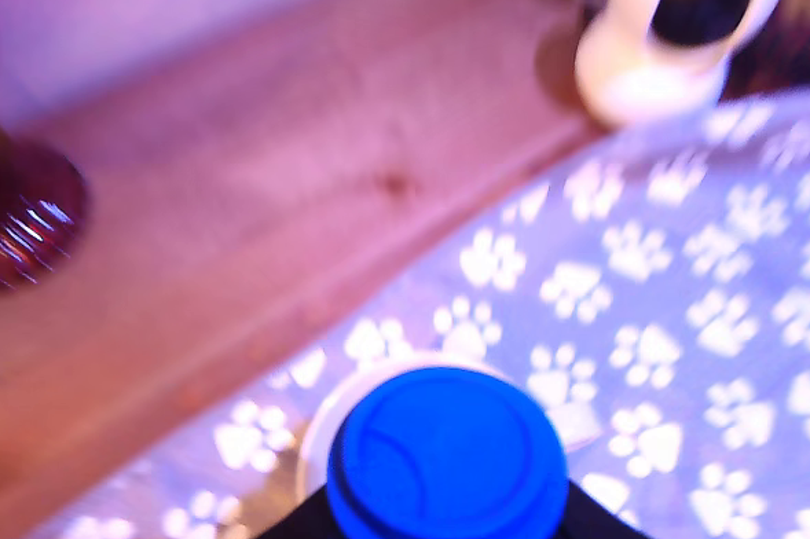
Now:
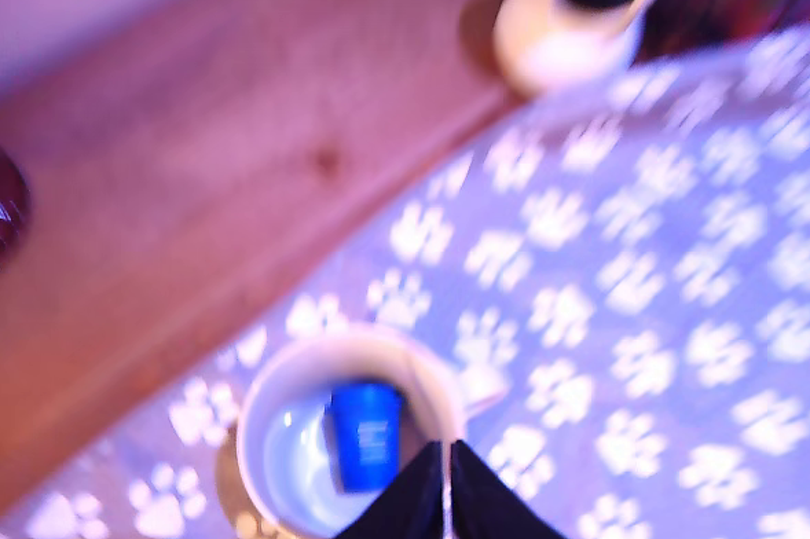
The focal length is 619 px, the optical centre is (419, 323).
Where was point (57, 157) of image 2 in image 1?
[121, 166]
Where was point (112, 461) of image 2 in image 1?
[149, 483]
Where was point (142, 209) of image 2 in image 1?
[203, 222]
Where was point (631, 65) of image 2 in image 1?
[719, 102]
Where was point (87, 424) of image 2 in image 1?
[126, 441]
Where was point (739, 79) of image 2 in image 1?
out of view
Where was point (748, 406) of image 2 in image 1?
out of view
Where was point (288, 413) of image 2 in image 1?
hidden
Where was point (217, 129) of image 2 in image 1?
[285, 148]
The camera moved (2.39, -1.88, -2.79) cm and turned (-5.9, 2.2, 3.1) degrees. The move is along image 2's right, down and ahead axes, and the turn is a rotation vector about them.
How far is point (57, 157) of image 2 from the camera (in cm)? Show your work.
Same point in image 1: (121, 166)
Lens distortion: small
Without the rotation = (121, 166) rotated by (5.9, -2.2, -3.1) degrees = (71, 110)
Shift in y = 110 − 157 = -47 px
Pixels from centre = 110 − 323 = -213 px
Depth = (focal length × move down − pixels from centre × move ahead) / shift = (619 × (-1.88) − (-213) × (-2.79)) / (-47) = (-1163.72 − 594.27) / (-47) = -1757.99 / (-47) = 37.4 cm
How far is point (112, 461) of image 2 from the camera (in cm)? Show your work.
Same point in image 1: (149, 483)
Lens distortion: small
Without the rotation = (149, 483) rotated by (5.9, -2.2, -3.1) degrees = (134, 433)
Shift in y = 433 − 461 = -28 px
Pixels from centre = 433 − 323 = 110 px
Depth = (focal length × move down − pixels from centre × move ahead) / shift = (619 × (-1.88) − 110 × (-2.79)) / (-28) = (-1163.72 − (-306.9)) / (-28) = -856.82 / (-28) = 30.6 cm
